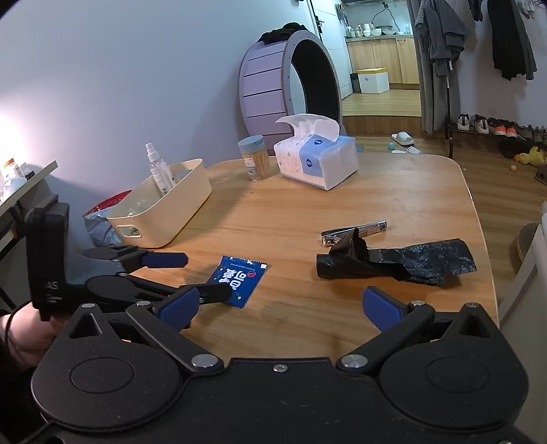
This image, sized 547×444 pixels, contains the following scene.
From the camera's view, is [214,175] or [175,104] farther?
[175,104]

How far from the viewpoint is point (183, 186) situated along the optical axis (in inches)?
14.88

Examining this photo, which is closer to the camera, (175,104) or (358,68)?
(175,104)

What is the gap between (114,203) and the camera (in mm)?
742

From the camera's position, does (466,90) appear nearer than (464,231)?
No

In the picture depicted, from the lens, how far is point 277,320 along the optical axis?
0.700ft

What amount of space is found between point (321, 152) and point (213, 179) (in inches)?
10.50

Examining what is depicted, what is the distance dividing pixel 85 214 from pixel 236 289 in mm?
724

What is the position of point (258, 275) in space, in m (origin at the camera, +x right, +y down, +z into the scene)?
(-0.021, 0.048, 0.264)

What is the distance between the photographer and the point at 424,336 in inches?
2.98

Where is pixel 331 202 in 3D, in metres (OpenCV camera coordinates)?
(0.072, -0.038, 0.344)

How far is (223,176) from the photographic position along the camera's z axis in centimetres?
51.8

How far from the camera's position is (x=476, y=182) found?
41.37 inches

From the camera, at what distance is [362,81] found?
7.782 feet

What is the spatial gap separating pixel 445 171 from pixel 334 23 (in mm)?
2744

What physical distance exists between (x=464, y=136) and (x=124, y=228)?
1.95m

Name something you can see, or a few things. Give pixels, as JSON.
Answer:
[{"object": "wall", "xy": [7, 136]}]

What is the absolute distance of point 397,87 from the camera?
2.44m
